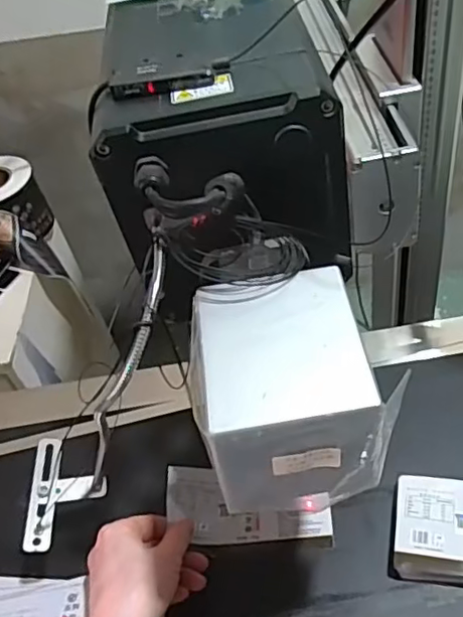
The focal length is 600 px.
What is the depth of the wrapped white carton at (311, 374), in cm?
37.8
